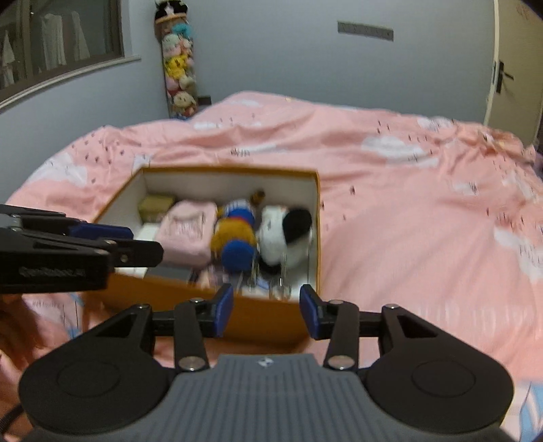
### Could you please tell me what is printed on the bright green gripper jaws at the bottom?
The jaws are black, not green.

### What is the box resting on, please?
It is resting on a pink patterned cloth that looks like bedding.

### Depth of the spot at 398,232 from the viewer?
around 278 mm

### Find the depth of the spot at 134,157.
around 546 mm

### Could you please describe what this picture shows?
An open cardboard box holding soft toys and other items sits on pink fabric in a room, with black gripper jaws in the foreground.

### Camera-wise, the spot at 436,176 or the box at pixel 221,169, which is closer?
the box at pixel 221,169

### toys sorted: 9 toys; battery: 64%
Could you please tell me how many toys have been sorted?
So far, 9 toys have been sorted.

